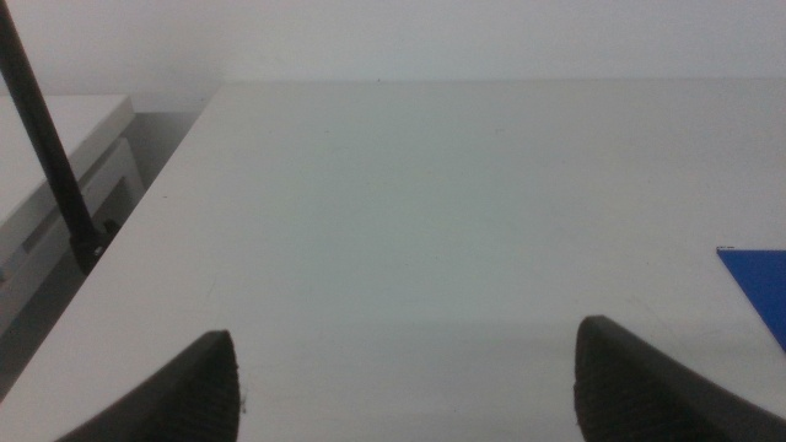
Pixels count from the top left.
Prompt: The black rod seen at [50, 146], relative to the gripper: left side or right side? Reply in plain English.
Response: My answer: left.

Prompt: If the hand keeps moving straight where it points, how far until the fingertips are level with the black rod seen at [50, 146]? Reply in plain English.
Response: Estimated 29.7 cm.

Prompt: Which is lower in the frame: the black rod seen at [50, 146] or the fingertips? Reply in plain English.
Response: The fingertips are lower in the frame.

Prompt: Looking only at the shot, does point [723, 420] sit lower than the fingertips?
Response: Yes.

